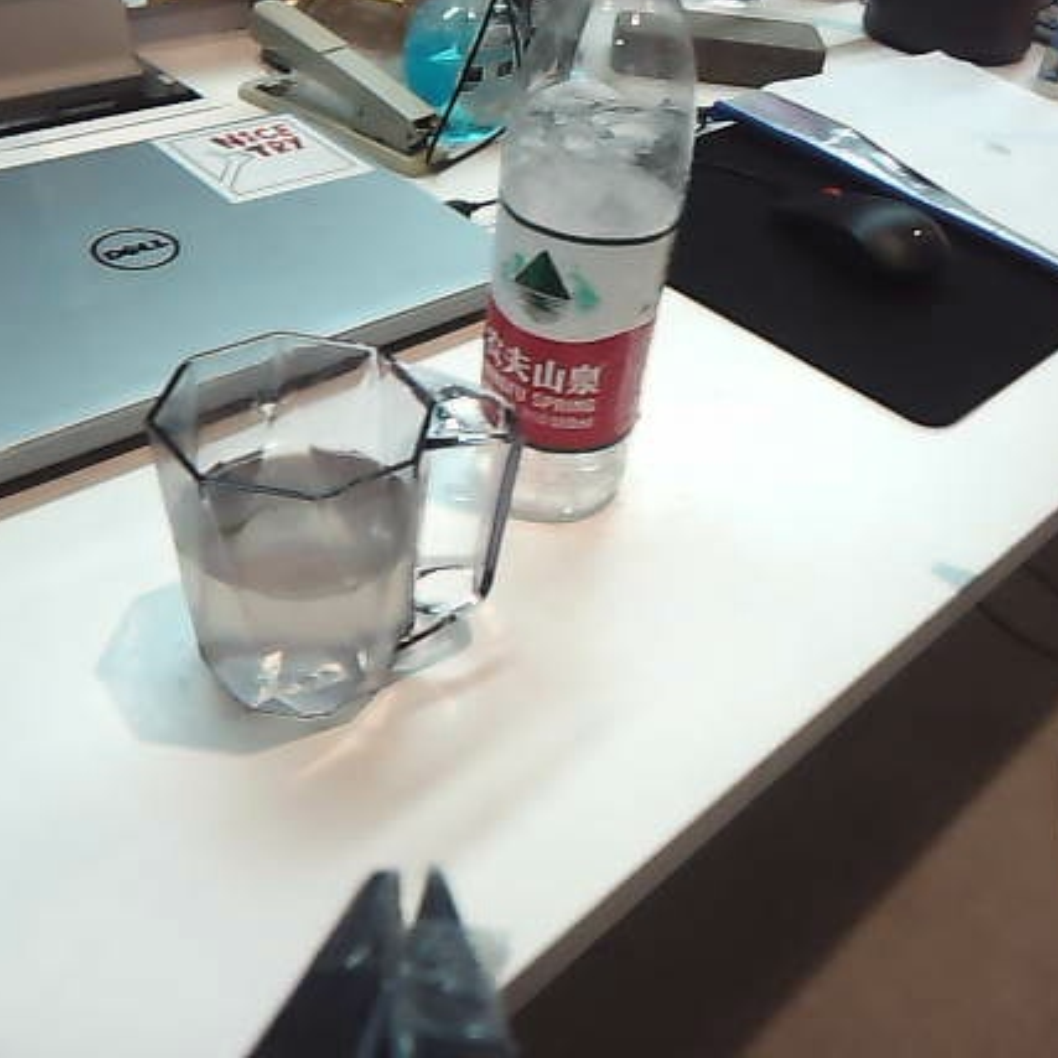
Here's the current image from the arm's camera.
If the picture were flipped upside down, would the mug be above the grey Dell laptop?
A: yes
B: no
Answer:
A
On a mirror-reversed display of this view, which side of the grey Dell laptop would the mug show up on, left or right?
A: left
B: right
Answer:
A
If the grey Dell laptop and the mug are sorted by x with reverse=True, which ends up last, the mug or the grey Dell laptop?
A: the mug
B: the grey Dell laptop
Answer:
B
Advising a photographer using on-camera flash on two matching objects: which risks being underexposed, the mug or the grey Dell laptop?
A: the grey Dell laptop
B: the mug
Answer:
A
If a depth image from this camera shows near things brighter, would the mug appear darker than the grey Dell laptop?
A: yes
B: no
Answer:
B
